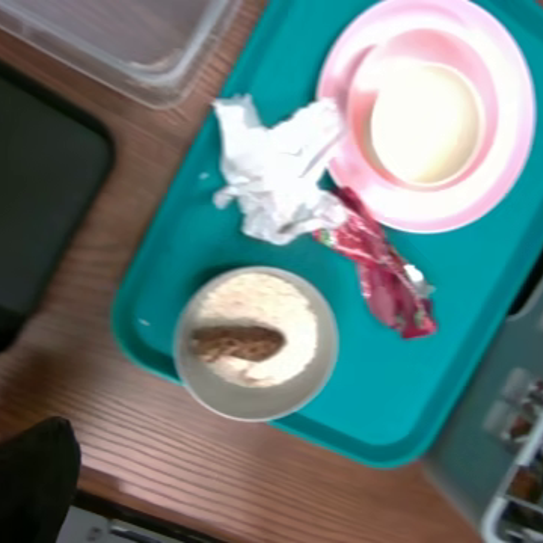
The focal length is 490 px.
How far left or right should I steer the arm to line up with the crinkled red wrapper at (400, 306) (meters)?

Right: 0.071 metres

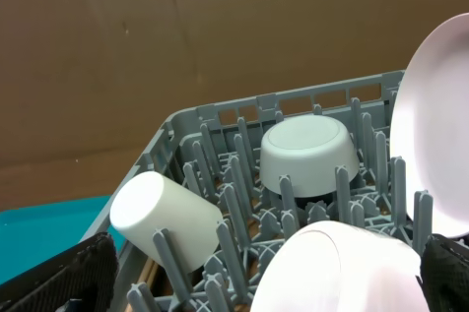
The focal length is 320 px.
How far left or right should I steer the arm to line up with the bowl at (306, 148) (meters)?

Right: 0.037 metres

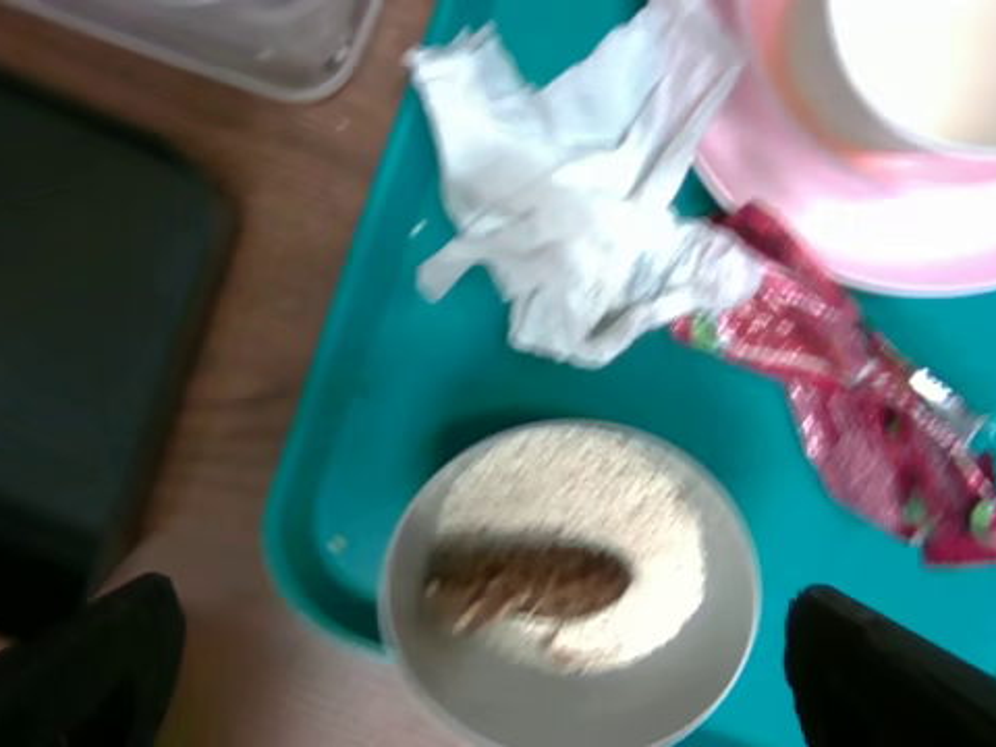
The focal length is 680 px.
How far left or right should I steer the arm to line up with the pale grey round bowl at (515, 706) (meters)?

Right: 0.011 metres

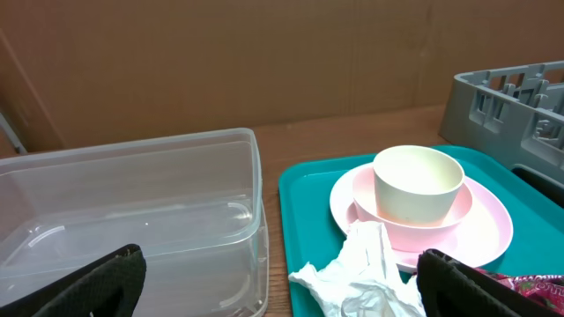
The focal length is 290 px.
How far left or right should I steer the arm to line up with the teal plastic tray at (314, 237) (meters)?

Right: 0.036 metres

